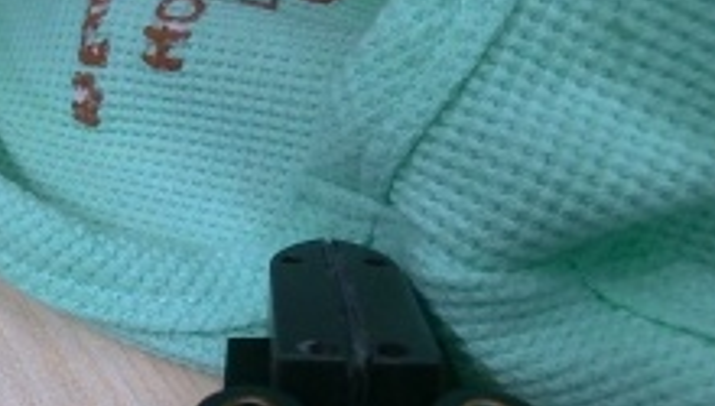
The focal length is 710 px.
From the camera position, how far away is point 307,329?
0.077m

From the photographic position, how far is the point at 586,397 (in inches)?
3.47

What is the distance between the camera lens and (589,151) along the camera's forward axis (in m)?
0.079

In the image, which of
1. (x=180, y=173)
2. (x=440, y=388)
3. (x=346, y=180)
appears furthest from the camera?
(x=180, y=173)

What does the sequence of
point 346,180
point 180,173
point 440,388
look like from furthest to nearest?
point 180,173, point 346,180, point 440,388

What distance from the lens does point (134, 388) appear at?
109 mm

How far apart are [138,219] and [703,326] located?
8.1cm

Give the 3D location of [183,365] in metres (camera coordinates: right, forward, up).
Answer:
(-0.025, 0.097, -0.023)

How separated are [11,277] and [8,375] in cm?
1.7

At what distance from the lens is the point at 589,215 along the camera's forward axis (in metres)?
0.081

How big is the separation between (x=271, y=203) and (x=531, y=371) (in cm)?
4.4

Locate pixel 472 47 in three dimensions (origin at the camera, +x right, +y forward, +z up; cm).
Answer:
(1.2, 8.0, 1.7)

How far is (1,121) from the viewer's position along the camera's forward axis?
0.130 m

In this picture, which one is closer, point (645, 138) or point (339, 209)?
point (645, 138)

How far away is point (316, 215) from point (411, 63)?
1.18 inches

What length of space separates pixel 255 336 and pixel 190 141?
5.0 cm

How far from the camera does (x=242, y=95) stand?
12.2cm

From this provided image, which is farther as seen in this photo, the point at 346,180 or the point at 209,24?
the point at 209,24

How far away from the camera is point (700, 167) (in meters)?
0.078

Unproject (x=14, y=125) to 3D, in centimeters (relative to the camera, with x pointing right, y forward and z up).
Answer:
(-6.6, 12.9, 1.5)

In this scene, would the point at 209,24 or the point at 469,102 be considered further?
the point at 209,24

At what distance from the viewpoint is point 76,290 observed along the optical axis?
107 mm

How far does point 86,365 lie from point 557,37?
8.6cm
